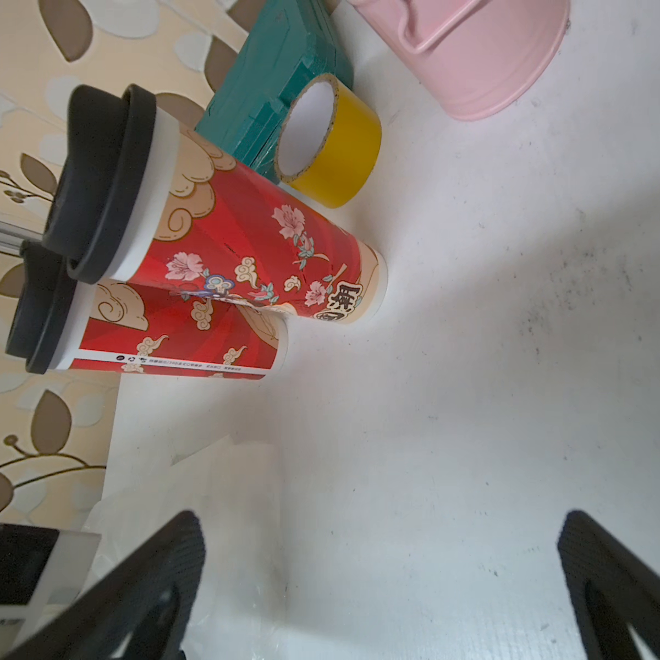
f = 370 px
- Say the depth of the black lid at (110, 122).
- 5.9 in.
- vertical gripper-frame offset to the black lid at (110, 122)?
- Up by 3.5 in.
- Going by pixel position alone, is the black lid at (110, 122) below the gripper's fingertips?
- No.
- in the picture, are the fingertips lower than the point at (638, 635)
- No.
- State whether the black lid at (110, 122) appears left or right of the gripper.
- Left.
